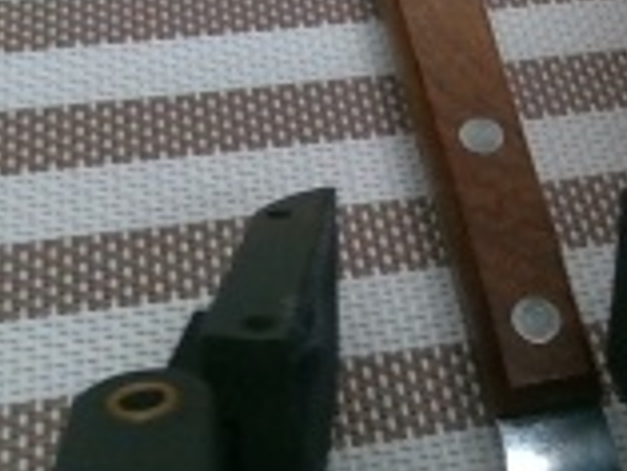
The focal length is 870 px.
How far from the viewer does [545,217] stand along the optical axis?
0.11 m

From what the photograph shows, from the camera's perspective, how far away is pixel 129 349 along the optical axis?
11.2 centimetres

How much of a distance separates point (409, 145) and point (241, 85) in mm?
27

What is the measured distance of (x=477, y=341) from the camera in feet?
0.35

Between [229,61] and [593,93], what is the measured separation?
5.6cm

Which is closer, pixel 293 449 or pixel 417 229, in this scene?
pixel 293 449

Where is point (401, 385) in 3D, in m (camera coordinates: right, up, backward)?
(0.011, -0.019, -0.109)

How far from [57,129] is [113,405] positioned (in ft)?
0.23

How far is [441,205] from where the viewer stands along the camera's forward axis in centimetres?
11.7

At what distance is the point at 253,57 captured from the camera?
0.446 feet

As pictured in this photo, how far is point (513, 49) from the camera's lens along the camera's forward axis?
0.14 metres

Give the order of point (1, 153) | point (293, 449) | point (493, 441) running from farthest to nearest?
point (1, 153) → point (493, 441) → point (293, 449)

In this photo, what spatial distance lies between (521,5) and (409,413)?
0.07 metres

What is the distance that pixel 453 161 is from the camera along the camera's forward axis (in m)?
0.12

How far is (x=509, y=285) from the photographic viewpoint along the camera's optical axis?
0.10 m

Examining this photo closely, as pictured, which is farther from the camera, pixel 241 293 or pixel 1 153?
pixel 1 153

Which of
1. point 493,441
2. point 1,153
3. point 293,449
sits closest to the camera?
point 293,449

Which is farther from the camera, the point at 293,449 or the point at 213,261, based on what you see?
the point at 213,261

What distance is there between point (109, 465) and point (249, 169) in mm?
67

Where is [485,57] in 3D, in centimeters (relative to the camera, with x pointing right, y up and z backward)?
(2.5, 2.6, -12.4)

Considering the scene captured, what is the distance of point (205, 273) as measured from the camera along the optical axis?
11.7 centimetres

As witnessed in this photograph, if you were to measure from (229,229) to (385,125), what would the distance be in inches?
1.12

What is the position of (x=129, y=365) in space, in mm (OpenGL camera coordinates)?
(-23, -16, -111)
